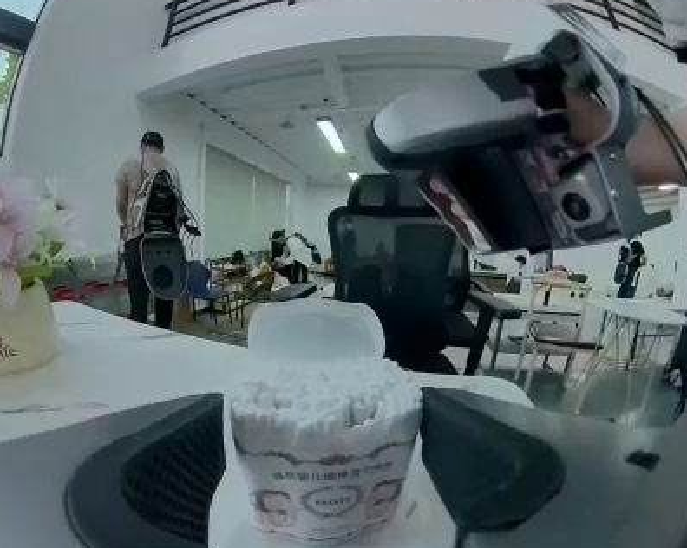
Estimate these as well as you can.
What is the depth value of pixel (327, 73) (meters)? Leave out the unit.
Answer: 2.08
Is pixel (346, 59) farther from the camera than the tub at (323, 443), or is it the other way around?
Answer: pixel (346, 59)
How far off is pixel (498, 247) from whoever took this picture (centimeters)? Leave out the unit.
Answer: 14
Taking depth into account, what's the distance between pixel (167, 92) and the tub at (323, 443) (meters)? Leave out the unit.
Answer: 3.21
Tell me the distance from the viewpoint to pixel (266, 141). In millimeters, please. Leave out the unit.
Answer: 4097
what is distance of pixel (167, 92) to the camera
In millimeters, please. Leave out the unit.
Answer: 1977
